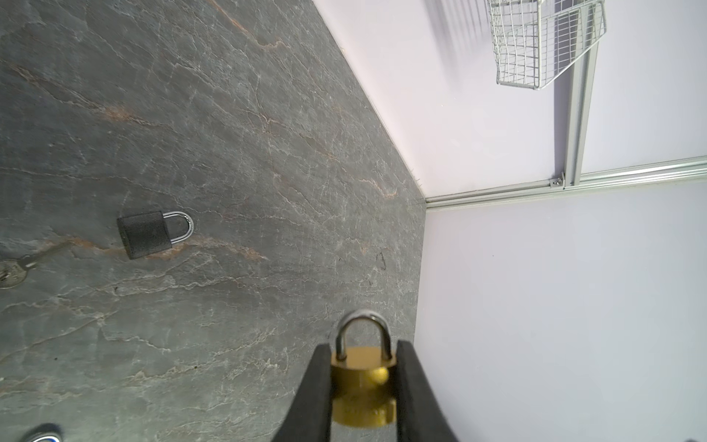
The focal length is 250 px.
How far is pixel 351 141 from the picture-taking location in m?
0.49

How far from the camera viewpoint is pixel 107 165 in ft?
0.64

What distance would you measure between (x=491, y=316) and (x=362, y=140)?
0.53 metres

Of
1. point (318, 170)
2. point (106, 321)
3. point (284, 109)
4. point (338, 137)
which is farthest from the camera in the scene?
point (338, 137)

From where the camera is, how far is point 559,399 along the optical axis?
51.8 centimetres

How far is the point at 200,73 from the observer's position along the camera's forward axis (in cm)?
26.1

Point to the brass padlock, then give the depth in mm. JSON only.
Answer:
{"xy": [361, 386], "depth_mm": 72}

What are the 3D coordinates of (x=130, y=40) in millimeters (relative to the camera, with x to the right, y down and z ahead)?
(-198, -144, 215)

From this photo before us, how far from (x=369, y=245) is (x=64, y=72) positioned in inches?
17.21

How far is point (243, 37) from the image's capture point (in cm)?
30.8

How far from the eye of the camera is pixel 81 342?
0.18 meters

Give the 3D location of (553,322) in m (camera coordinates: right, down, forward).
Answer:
(0.453, 0.229, 0.577)

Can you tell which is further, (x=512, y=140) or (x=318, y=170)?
(x=512, y=140)

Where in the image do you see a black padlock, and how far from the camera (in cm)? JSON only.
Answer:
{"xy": [147, 234], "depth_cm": 20.2}

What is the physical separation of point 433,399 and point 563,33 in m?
0.58

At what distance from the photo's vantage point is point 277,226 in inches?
12.79

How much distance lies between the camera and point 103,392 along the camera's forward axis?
18.3 centimetres

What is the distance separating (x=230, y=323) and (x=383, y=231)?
366mm

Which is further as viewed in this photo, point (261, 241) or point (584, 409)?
point (584, 409)
